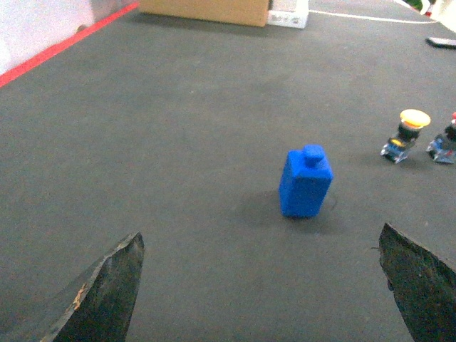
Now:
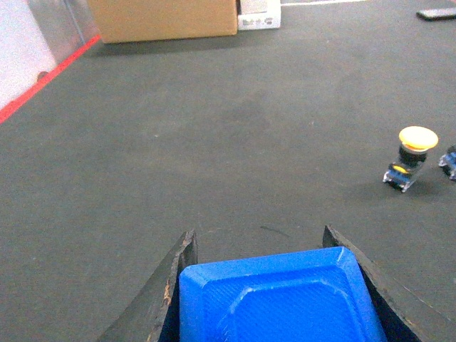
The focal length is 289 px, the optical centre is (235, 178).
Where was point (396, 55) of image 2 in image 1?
[404, 68]
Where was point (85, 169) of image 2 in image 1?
[128, 107]
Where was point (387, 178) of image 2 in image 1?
[385, 151]
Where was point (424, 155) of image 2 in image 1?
[417, 133]
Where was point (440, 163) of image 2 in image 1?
[428, 149]
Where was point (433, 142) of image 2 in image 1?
[426, 121]
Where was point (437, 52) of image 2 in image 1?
[438, 72]
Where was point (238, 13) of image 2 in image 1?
[269, 8]
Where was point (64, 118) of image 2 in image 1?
[106, 66]
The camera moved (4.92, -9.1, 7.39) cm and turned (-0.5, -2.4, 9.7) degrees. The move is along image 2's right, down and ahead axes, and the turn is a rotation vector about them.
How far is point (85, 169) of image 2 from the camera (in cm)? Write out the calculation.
In image 1: (128, 107)
Lens distortion: small
Corrected for the turn = (128, 107) rotated by (0.5, 2.4, -9.7) degrees = (131, 123)
Shift in x = 131 - 85 = 46 px
Pixels from centre = 131 - 235 = -104 px
Depth = (focal length * move right - pixels from centre * move ahead) / shift = (289 * 4.92 - (-104) * 7.39) / 46 = (1421.88 - (-768.56)) / 46 = 2190.44 / 46 = 47.6 cm
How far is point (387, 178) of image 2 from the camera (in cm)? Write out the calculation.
In image 1: (385, 151)
Lens distortion: small
Corrected for the turn = (385, 151) rotated by (0.5, 2.4, -9.7) degrees = (394, 121)
Shift in y = 121 - 178 = -57 px
Pixels from centre = 121 - 178 = -57 px
Depth = (focal length * move down - pixels from centre * move ahead) / shift = (289 * (-9.1) - (-57) * 7.39) / (-57) = (-2629.9 - (-421.23)) / (-57) = -2208.67 / (-57) = 38.7 cm
